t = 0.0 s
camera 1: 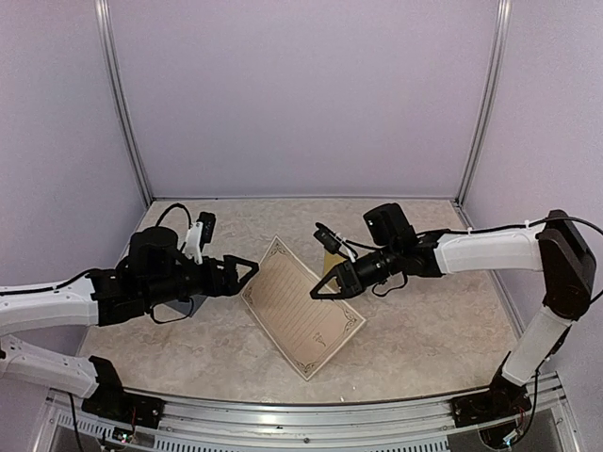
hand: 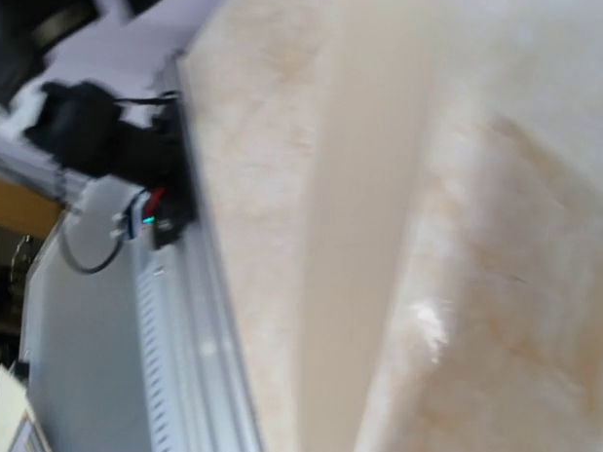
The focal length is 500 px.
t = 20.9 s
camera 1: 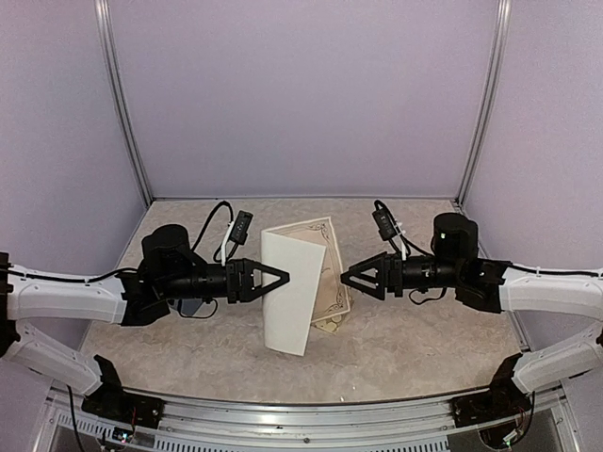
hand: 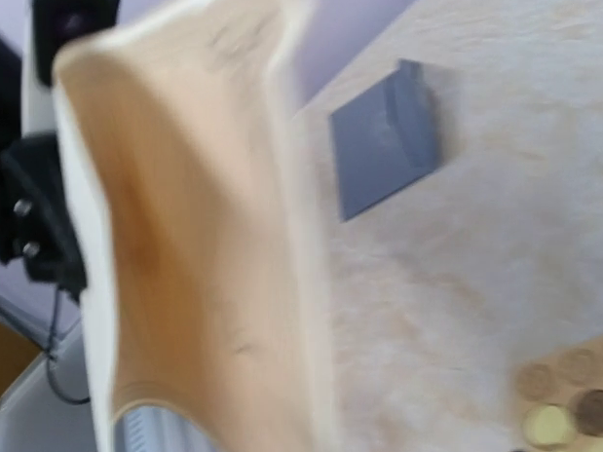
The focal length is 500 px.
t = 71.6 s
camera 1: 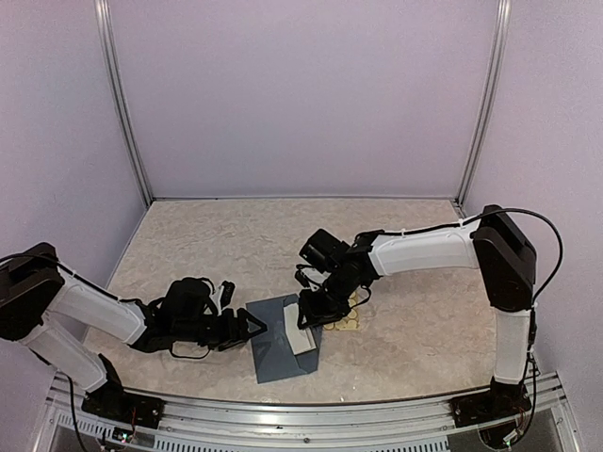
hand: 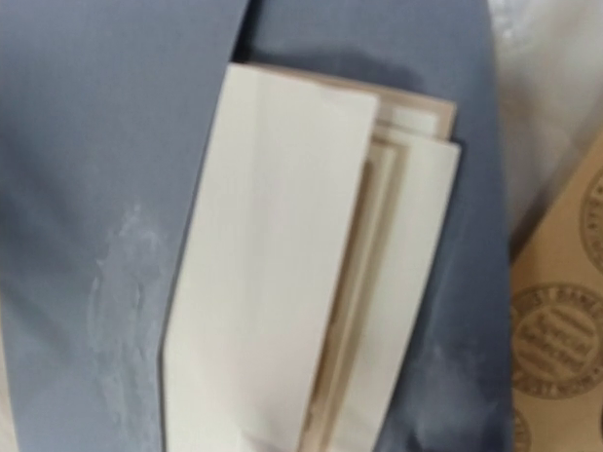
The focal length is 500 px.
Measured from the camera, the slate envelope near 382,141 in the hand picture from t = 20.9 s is 546 mm away.
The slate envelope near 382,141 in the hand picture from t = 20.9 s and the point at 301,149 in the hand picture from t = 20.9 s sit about 149 mm from each other.
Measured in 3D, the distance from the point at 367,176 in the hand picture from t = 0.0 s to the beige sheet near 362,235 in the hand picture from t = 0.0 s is 39 mm.
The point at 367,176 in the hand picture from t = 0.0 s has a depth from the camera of 310 mm.
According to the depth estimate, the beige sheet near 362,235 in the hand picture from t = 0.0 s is 299 mm from the camera.
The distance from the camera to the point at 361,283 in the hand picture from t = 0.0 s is 288 mm.
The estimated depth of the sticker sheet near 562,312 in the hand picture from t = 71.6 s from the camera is 84 mm.
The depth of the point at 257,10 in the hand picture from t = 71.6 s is 93 mm.
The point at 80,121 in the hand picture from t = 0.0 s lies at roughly 426 mm from the camera.
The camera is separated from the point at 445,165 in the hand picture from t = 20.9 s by 460 mm.
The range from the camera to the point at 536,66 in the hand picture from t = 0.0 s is 239 mm.
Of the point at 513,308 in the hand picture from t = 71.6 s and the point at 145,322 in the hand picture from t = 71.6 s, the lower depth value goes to the point at 513,308 in the hand picture from t = 71.6 s.
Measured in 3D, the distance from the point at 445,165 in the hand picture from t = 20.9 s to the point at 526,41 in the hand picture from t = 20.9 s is 178 mm.
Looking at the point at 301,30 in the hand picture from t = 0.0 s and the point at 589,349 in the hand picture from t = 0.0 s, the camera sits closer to the point at 589,349 in the hand picture from t = 0.0 s.
